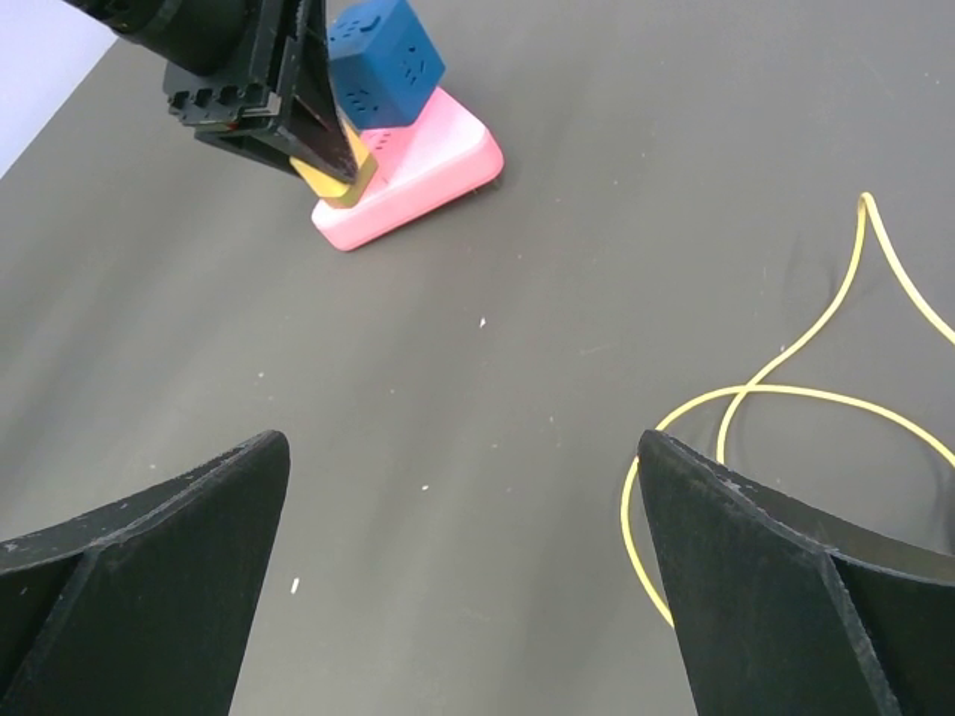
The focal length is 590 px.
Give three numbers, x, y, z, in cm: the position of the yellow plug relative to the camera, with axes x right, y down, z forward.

(-9.1, -11.1, 38.3)

